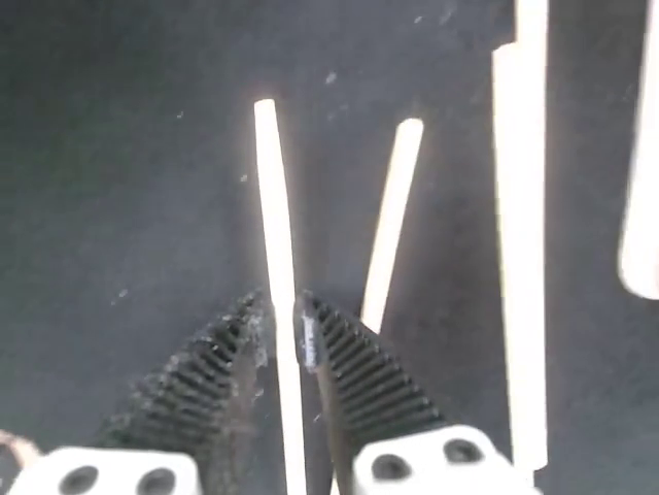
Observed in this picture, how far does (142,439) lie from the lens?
0.264 ft

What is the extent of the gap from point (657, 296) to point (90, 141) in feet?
0.600

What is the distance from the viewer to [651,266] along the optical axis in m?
0.146

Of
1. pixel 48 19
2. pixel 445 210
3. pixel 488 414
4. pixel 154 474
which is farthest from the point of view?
pixel 488 414

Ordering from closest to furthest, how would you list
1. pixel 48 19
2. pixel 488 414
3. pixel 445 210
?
pixel 48 19 < pixel 445 210 < pixel 488 414

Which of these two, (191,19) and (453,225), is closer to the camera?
(191,19)

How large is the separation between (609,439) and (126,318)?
0.186 meters

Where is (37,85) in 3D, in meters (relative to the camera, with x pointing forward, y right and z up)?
(0.117, -0.072, 0.039)

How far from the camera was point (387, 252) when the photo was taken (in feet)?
0.475

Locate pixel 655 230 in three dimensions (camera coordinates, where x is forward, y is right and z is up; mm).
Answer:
(141, 100, 3)

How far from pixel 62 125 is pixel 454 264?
119 mm

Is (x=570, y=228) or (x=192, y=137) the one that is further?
(x=570, y=228)

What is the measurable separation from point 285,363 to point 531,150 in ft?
0.329

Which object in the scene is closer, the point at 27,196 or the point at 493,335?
the point at 27,196

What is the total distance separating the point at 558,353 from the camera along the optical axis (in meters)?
0.166

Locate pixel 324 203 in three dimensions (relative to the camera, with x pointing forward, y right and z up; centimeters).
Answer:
(13.7, 0.0, 1.1)

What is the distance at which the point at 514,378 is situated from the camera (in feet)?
0.550

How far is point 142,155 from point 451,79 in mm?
86

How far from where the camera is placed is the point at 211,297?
14.4cm

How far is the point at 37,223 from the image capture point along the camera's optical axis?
13.0cm

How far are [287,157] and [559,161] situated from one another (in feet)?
0.264

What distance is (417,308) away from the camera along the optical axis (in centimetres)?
15.3

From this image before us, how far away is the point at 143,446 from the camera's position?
0.080m
